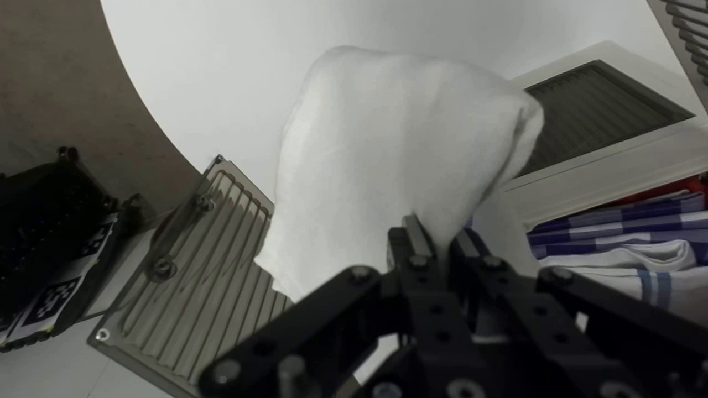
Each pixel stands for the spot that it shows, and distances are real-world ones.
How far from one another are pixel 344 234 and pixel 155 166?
1744 mm

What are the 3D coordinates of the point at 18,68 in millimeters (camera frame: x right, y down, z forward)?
(-1241, -486, 1505)

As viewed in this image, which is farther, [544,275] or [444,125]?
[444,125]

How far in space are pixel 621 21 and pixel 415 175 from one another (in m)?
0.610

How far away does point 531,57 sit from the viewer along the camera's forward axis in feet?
2.037

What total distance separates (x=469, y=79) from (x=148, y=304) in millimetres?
218

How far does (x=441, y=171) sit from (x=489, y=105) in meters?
0.029

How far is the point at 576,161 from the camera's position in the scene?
1.386 feet

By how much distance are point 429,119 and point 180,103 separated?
64.7cm

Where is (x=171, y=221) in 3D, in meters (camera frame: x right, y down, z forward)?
(-0.130, 0.016, 0.292)

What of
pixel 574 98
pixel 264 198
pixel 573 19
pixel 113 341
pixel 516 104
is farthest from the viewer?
pixel 573 19

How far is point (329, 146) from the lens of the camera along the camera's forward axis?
0.194m

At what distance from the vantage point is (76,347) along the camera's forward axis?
122.7cm

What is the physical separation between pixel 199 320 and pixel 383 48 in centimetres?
49.5

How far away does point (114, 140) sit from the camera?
1656 millimetres

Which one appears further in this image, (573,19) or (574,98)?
(573,19)

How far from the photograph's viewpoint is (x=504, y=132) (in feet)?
0.462

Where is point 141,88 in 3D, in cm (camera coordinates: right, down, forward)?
(-36.1, -19.0, 69.1)

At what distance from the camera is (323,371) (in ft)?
0.335

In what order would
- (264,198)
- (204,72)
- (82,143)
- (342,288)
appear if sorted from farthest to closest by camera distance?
(82,143), (204,72), (264,198), (342,288)

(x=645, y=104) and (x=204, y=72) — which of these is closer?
(x=645, y=104)

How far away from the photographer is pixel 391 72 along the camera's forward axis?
0.179 metres

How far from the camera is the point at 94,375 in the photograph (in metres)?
1.073
